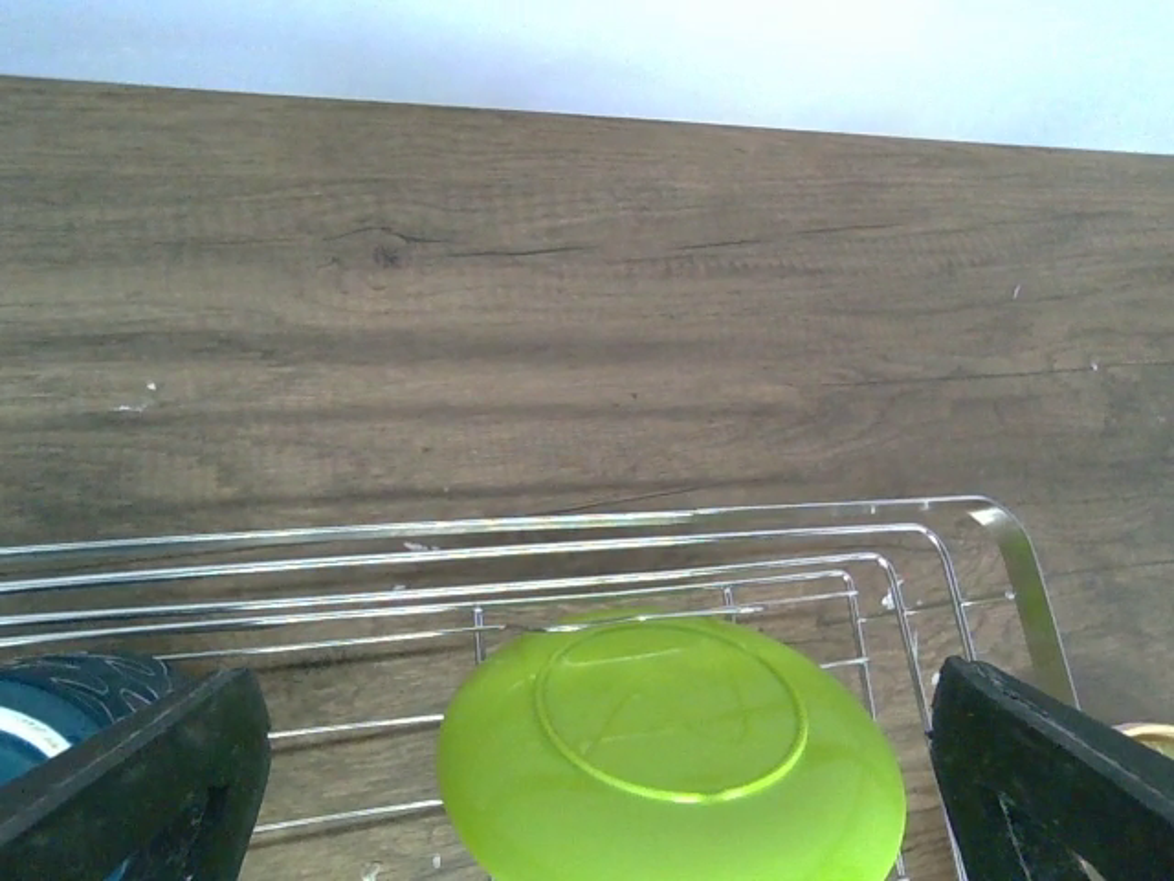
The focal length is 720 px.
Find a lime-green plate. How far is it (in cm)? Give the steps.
Location: (670, 747)
Edges: (439, 748), (890, 748)
Apparent size = 890 - 439 = 451 px
Physical size ~ 14.6 cm
Depth = focal length * physical size / apparent size = 720 * 14.6 / 451 = 23.3 cm
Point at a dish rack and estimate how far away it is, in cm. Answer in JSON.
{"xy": [360, 624], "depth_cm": 29.6}
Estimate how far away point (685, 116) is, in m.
0.421
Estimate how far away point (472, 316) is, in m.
0.351
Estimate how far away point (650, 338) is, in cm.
37.3
